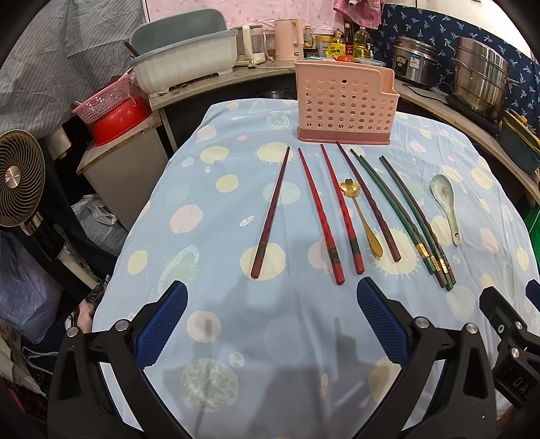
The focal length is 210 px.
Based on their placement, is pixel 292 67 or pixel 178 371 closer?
pixel 178 371

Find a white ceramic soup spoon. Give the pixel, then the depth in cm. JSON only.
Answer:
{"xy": [446, 203], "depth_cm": 23.6}

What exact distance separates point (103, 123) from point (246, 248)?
2.550 feet

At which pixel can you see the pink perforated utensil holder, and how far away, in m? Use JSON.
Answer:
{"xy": [344, 105], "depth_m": 0.295}

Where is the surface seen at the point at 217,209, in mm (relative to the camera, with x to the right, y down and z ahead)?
(-67, -12, 259)

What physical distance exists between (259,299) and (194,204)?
0.157 metres

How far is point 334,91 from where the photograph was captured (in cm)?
27.8

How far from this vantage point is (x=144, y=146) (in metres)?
0.596

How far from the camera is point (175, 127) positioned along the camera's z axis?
0.627 meters

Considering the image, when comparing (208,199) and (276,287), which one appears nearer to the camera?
(276,287)

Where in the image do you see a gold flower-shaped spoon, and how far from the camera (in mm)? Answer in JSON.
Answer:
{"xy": [363, 220], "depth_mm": 233}

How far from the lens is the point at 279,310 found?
17.3 cm

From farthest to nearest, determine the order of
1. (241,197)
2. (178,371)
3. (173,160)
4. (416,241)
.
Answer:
(173,160), (241,197), (416,241), (178,371)

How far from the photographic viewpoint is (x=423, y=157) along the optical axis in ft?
1.011

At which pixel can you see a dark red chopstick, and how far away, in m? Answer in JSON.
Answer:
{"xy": [271, 213], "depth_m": 0.248}

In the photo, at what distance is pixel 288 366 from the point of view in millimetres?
139

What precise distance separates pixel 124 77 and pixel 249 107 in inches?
22.25

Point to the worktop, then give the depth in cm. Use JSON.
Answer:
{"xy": [236, 338], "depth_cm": 15.7}

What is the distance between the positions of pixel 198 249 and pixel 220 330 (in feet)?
0.312

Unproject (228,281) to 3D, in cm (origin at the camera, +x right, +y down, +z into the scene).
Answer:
(-4.1, 6.1, 19.4)

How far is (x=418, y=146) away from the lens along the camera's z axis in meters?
0.335

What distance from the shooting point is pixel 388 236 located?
0.208m
